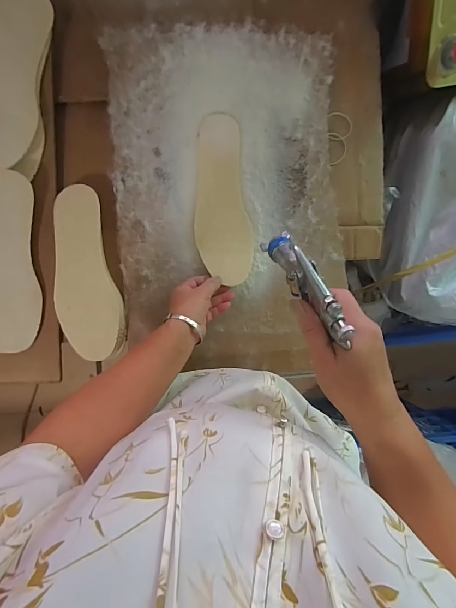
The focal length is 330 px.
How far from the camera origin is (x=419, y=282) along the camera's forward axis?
0.609m

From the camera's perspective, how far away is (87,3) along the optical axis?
52.3cm

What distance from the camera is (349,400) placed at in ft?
0.927

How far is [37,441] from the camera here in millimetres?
312

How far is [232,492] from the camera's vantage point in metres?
0.232

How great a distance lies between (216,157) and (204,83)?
0.375ft

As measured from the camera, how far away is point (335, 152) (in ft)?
1.837

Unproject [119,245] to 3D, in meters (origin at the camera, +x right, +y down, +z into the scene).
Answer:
(-0.180, -0.097, 0.541)

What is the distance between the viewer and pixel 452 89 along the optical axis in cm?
59.6

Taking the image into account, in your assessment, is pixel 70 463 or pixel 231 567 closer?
pixel 231 567

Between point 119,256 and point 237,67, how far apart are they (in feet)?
1.163

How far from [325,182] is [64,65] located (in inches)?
18.11

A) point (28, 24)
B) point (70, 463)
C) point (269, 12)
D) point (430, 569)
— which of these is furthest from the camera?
point (269, 12)

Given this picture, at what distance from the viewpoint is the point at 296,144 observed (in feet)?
1.764

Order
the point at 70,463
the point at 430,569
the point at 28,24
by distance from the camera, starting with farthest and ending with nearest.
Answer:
the point at 28,24 > the point at 70,463 > the point at 430,569

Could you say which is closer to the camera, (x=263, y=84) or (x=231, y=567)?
(x=231, y=567)

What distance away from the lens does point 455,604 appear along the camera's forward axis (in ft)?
0.618

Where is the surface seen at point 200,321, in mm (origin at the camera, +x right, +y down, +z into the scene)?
(-38, 24, 455)

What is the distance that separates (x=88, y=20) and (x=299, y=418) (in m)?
0.684

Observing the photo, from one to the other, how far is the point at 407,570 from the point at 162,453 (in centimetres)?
17.4

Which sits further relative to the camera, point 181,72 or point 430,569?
point 181,72

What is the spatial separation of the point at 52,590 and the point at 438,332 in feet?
2.884

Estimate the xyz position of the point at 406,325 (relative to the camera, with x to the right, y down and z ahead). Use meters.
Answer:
(0.519, 0.061, 0.951)
